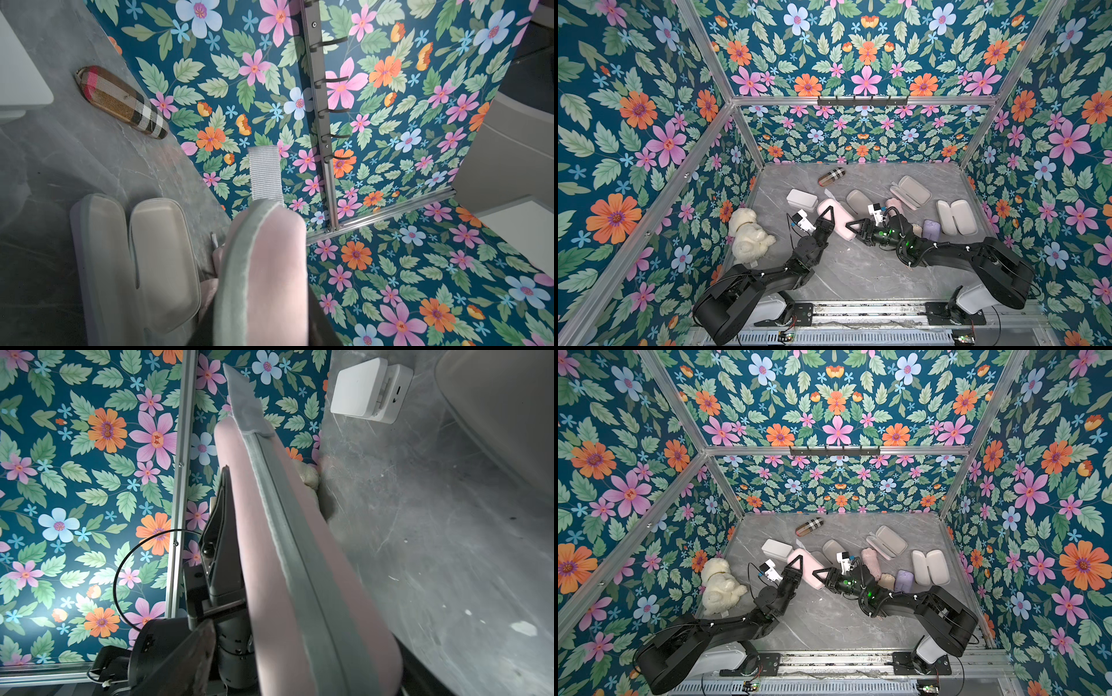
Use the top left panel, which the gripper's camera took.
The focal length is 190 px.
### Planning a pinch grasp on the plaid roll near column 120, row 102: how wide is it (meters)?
About 0.052 meters

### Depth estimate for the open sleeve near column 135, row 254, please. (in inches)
About 10.7 inches

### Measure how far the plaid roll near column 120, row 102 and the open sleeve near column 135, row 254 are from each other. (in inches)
About 8.3 inches

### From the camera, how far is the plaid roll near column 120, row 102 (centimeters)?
About 29.2 centimeters

